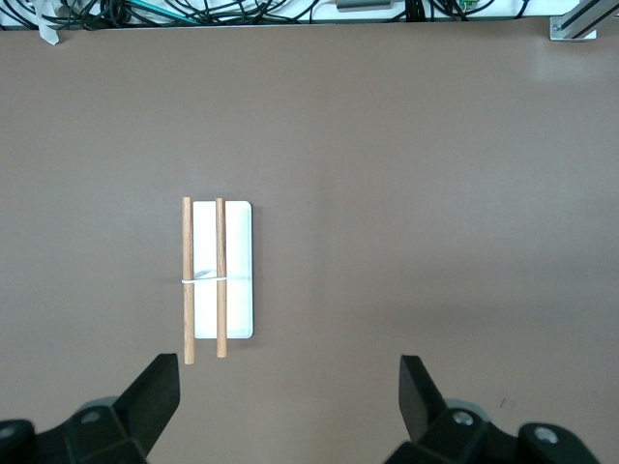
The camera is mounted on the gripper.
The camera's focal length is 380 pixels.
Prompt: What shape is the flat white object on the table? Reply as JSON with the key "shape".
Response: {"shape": "rectangle with rounded corners"}

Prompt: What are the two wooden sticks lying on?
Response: a white rectangular panel

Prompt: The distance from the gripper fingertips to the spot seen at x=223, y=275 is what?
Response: 41.6 centimeters.

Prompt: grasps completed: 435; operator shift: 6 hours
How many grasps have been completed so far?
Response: 435 grasps

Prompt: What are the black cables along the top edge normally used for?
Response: carrying power or data

